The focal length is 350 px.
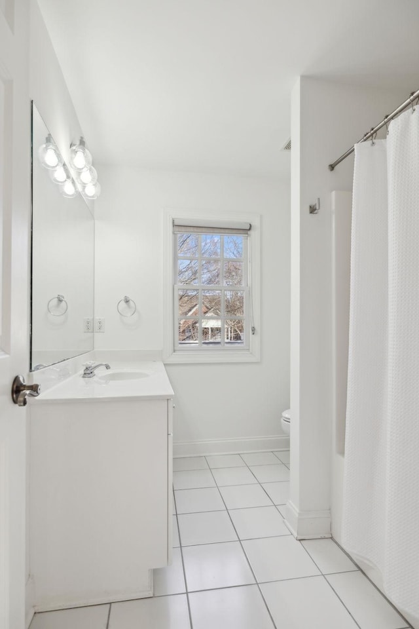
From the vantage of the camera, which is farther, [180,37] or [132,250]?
[132,250]

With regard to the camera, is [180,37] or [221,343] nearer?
[180,37]

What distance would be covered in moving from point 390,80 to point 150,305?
7.06 feet

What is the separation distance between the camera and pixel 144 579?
1.47m

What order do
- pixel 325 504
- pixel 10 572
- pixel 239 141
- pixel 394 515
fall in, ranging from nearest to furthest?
pixel 10 572, pixel 394 515, pixel 325 504, pixel 239 141

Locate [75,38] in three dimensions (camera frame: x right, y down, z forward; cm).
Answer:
(-62, -127, 160)

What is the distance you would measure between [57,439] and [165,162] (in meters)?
2.25

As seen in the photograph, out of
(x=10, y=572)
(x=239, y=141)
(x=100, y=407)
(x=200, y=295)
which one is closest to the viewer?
(x=10, y=572)

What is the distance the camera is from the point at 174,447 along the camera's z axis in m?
2.91

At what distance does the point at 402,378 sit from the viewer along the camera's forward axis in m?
1.22

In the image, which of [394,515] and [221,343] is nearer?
[394,515]

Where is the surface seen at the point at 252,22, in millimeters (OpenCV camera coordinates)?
(187, -1269, 1517)

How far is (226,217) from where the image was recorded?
303 centimetres

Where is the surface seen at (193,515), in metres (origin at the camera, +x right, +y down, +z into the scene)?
(-0.09, 1.19, 2.06)

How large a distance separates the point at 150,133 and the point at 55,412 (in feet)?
6.34

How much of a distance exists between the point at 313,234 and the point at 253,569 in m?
1.67

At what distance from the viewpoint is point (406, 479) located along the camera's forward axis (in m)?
1.19

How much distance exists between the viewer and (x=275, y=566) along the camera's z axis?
1624mm

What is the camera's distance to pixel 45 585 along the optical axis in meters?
1.39

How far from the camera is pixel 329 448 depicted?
6.19ft

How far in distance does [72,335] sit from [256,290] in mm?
1628

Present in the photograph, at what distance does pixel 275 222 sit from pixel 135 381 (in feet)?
6.70

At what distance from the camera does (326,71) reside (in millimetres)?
1831
